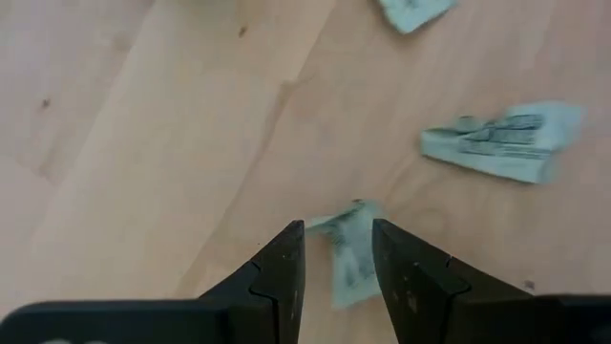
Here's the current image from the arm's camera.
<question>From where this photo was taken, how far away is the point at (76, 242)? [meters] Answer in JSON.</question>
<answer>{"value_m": 0.156}</answer>
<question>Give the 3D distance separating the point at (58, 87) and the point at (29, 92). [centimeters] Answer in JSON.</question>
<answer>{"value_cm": 1.9}</answer>
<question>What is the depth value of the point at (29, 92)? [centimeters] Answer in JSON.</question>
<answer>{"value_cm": 17.2}</answer>
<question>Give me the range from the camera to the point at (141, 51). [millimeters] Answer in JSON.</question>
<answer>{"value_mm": 165}</answer>
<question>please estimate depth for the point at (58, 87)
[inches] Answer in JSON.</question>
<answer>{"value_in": 6.7}</answer>
